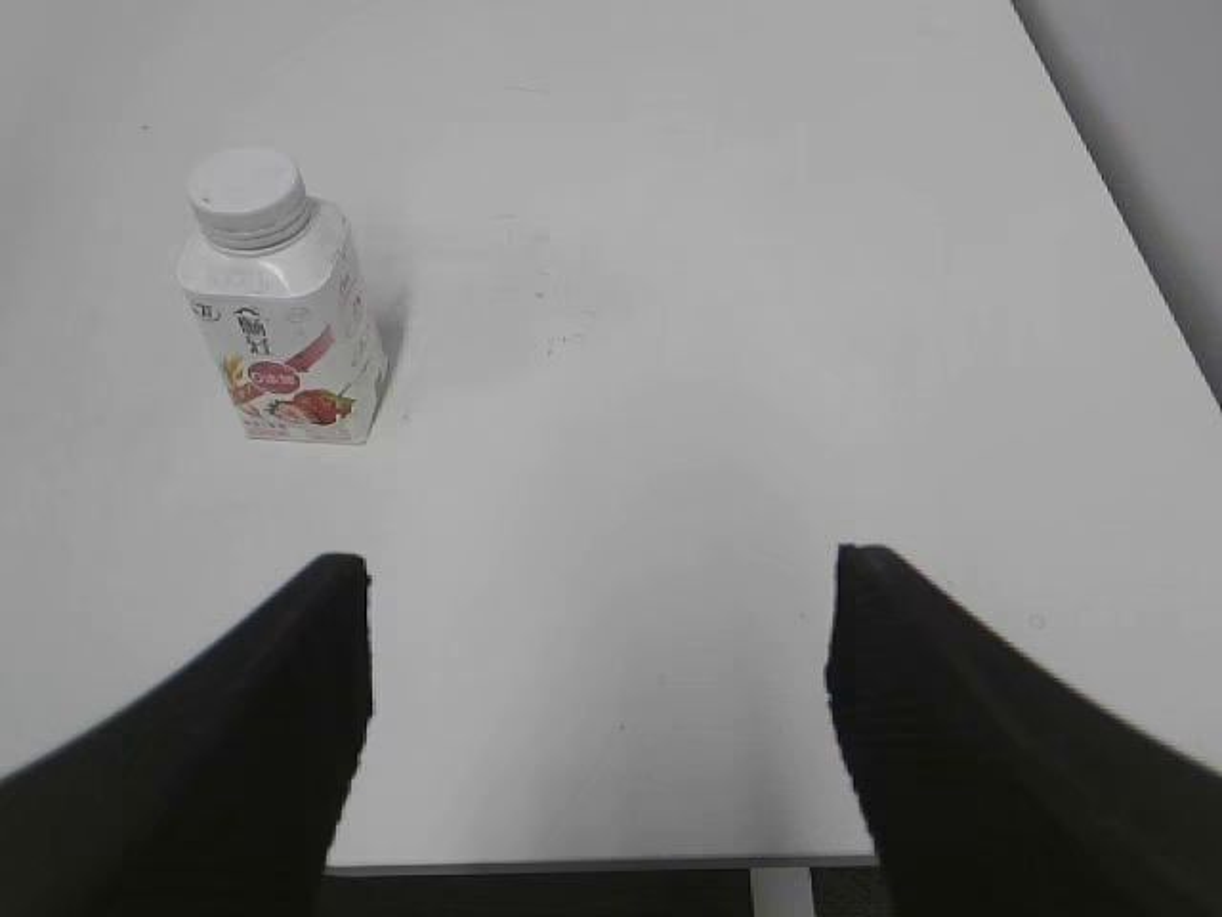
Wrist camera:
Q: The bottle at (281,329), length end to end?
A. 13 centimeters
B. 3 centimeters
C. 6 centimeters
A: A
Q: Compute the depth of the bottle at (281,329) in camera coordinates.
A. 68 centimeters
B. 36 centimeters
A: B
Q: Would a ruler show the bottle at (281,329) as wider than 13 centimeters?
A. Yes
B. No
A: B
